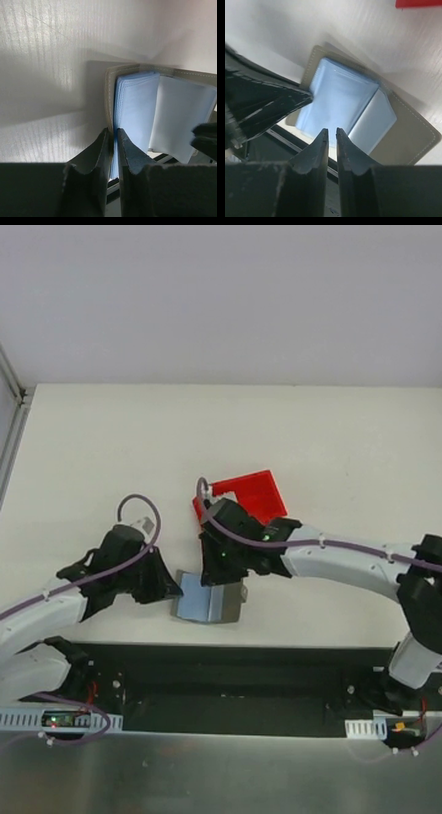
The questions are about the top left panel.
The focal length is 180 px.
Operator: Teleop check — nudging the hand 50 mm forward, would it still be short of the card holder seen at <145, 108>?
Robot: No
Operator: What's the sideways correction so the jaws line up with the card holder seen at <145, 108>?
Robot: Right by 33 mm
